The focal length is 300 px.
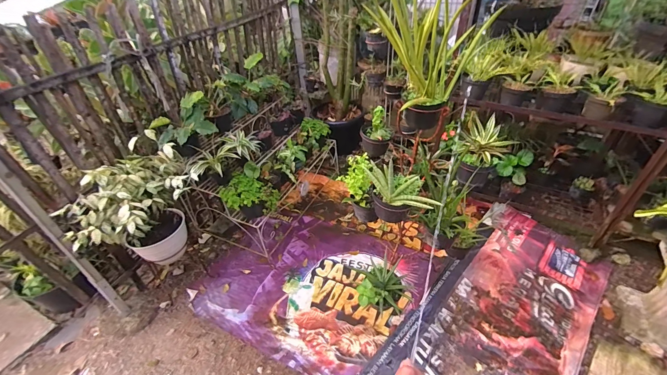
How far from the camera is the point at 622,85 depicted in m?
1.48

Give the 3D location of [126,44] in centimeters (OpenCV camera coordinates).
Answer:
(-103.4, -71.1, 149.0)

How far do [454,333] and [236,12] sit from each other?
2397mm

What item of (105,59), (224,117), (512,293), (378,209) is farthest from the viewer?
(224,117)

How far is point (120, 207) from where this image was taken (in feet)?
4.11

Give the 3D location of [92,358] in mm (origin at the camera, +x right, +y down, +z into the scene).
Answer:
(-1210, 855, 1498)

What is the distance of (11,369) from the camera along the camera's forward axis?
1.44 m

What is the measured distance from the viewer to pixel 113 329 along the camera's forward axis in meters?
1.59

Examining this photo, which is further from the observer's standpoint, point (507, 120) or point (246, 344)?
point (507, 120)

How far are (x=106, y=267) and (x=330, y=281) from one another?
5.071 ft

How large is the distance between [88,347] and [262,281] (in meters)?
0.92

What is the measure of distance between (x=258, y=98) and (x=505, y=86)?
154.1 centimetres

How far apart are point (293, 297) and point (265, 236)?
41.7 cm

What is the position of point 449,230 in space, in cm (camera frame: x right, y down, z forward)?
(46.8, 17.4, 120.5)

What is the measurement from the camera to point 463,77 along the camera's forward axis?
5.460 feet

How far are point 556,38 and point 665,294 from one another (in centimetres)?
146.6

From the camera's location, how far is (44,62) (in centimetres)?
153.7

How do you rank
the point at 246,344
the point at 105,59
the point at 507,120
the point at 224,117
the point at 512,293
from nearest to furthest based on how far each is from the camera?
the point at 105,59 < the point at 246,344 < the point at 512,293 < the point at 224,117 < the point at 507,120

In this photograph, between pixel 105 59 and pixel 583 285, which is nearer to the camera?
pixel 105 59

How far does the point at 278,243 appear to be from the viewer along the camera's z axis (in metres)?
1.94

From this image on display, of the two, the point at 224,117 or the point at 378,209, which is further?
the point at 224,117

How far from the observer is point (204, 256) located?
6.625ft

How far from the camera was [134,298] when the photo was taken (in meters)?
1.74
